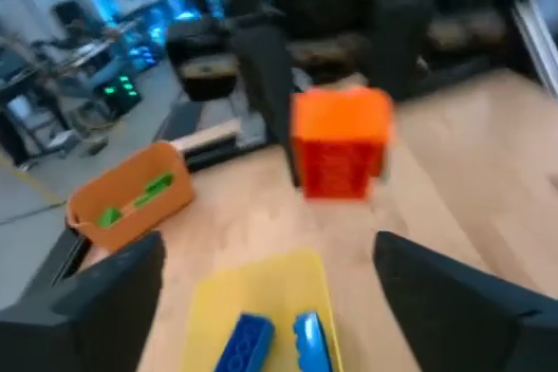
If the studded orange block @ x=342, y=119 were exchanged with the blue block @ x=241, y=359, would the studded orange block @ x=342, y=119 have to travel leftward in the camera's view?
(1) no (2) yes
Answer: 2
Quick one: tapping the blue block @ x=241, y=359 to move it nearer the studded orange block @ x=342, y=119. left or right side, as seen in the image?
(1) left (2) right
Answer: 1
